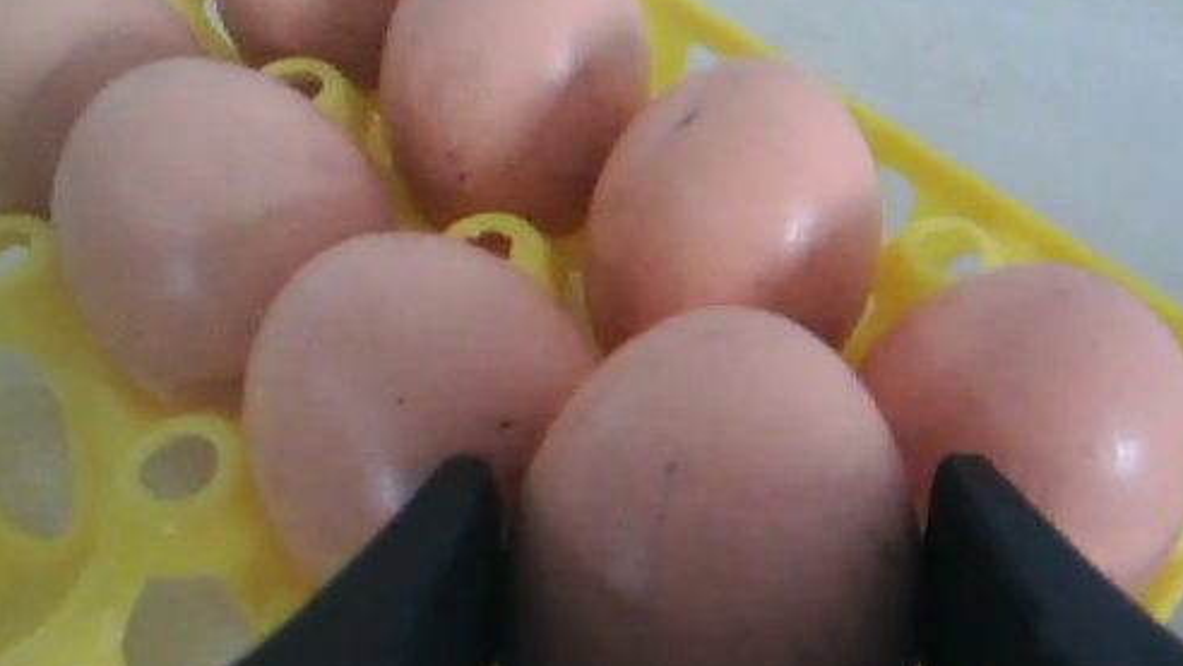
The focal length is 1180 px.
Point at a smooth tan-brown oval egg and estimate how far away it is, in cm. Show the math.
Location: (205, 181)
Endpoints: (91, 326), (302, 99)
Apparent size = sqrt((302 - 91)^2 + (326 - 99)^2) = 310 px
Actual size ≈ 4.0 cm
Depth = focal length * actual size / apparent size = 1180 * 4.0 / 310 = 15.2 cm
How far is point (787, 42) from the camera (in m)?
0.280
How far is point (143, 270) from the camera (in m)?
0.147
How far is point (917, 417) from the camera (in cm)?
13.9
